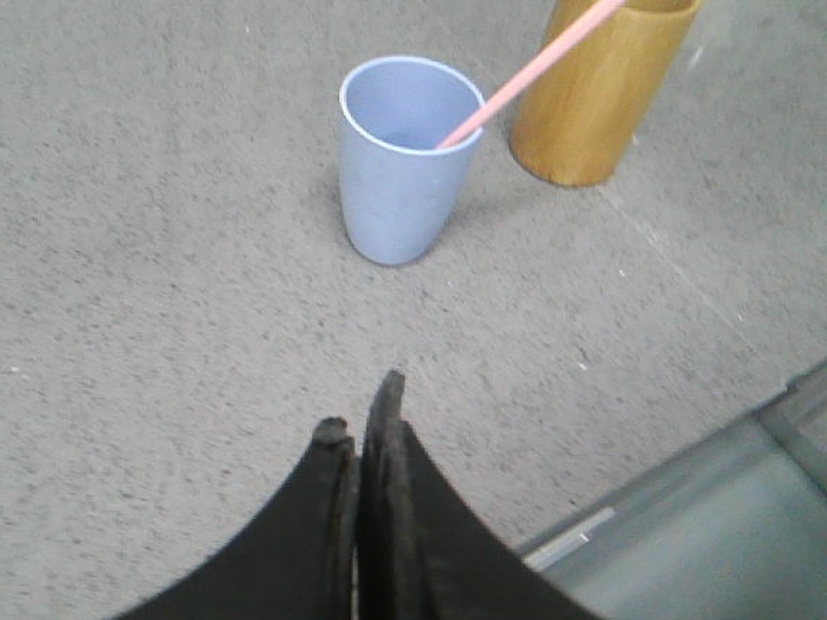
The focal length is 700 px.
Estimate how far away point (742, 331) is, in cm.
44.3
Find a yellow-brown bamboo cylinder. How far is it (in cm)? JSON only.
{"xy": [581, 113], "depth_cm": 45.1}
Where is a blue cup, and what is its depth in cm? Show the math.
Location: (404, 103)
Opposite edges: (411, 57), (411, 260)
Apparent size = 260 − 57 = 203 px
Real size ≈ 11.7 cm
Depth = focal length × real size ÷ apparent size = 700 × 11.7 ÷ 203 = 40.3 cm
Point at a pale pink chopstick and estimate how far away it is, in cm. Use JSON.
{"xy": [458, 134], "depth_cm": 36.1}
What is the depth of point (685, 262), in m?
0.472
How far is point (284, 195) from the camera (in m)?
0.468
